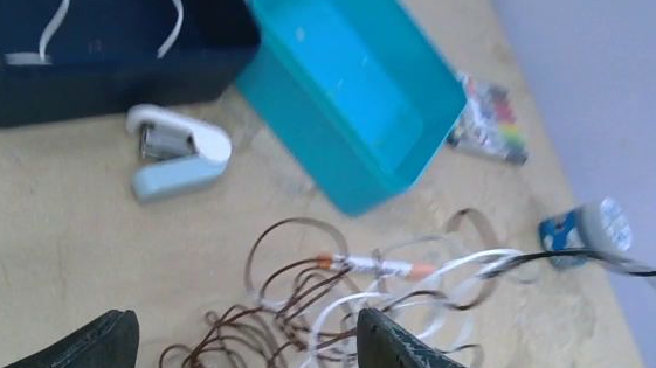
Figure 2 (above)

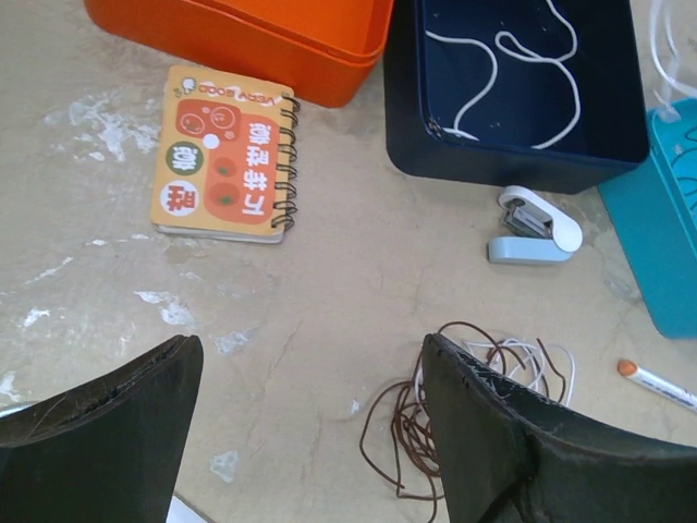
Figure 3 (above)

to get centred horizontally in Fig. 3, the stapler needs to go left.
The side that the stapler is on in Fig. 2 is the left.
